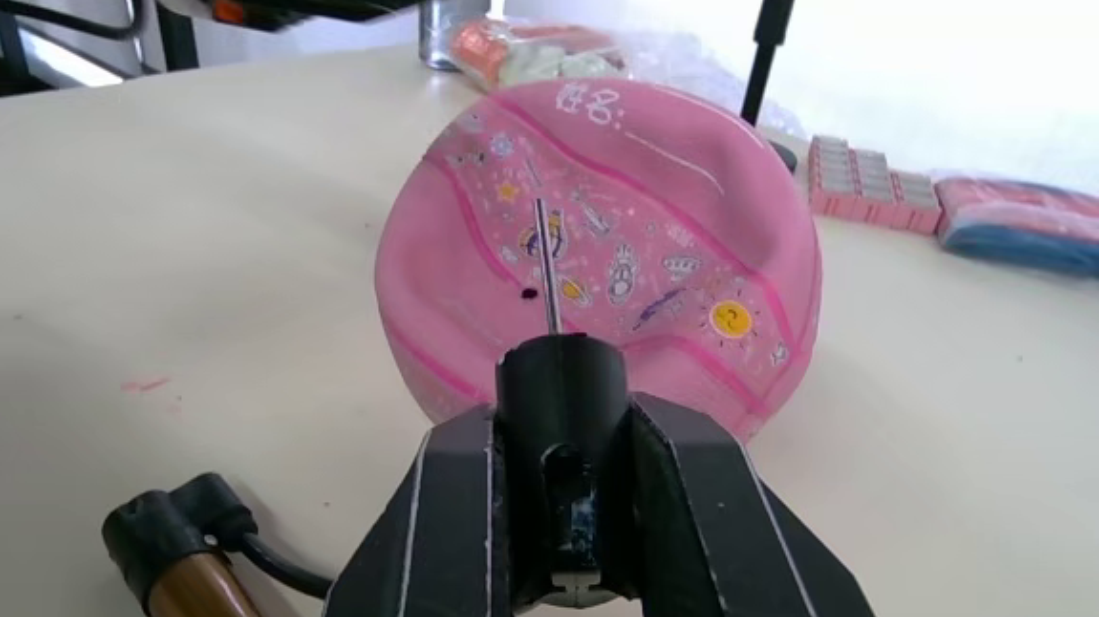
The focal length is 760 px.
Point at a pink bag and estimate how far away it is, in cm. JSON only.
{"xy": [681, 228], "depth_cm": 27.5}
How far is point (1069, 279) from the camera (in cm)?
51.5
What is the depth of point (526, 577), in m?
0.085
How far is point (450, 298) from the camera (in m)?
0.282
